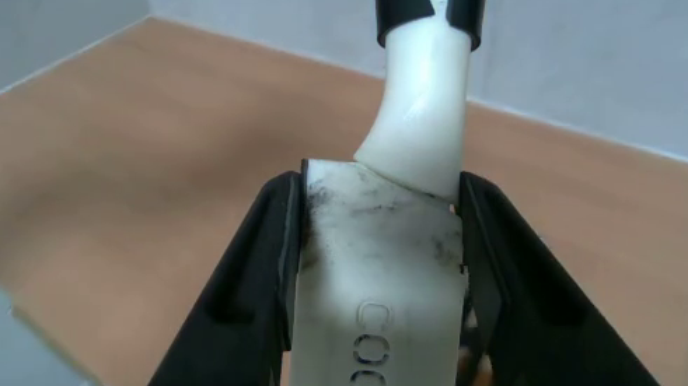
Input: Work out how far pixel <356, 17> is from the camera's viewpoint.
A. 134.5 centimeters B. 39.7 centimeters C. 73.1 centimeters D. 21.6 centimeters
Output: C
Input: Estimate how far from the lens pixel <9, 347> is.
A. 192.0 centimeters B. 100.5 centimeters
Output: B
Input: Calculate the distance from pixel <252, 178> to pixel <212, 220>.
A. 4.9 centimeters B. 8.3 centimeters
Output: B
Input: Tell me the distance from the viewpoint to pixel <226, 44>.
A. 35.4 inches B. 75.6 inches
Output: A
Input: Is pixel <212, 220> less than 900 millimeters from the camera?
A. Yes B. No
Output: A
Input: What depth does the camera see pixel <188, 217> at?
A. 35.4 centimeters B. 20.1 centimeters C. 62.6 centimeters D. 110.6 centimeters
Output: C
